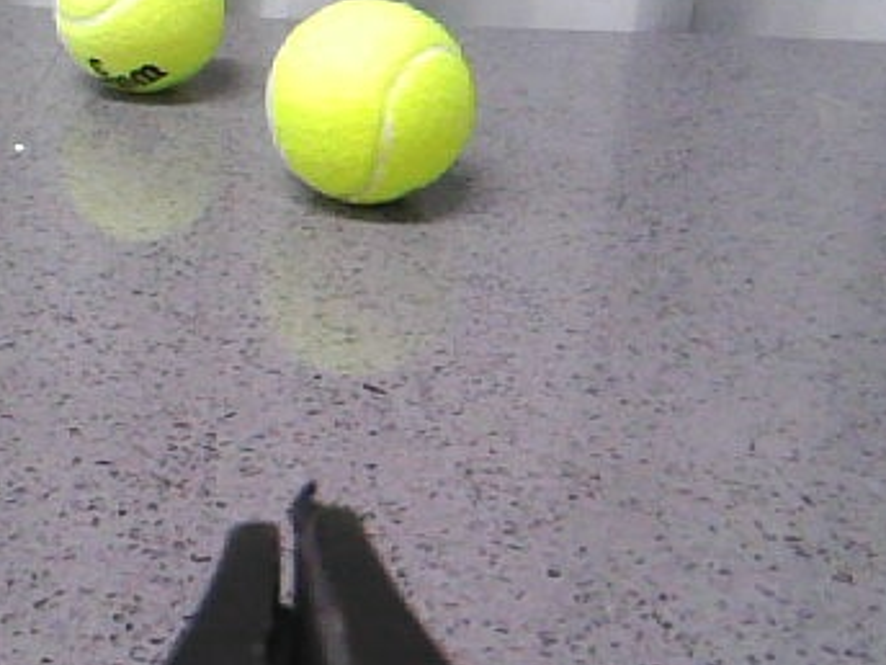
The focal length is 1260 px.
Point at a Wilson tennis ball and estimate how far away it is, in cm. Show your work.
Pixel: (369, 99)
Edges: (276, 145), (463, 52)
Apparent size = √((463 − 276)² + (145 − 52)²) = 209 px
True size ≈ 6.6 cm
Depth = focal length × true size / apparent size = 1260 × 6.6 / 209 = 39.8 cm
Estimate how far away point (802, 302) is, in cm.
37.3
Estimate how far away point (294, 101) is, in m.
0.398
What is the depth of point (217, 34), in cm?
52.0
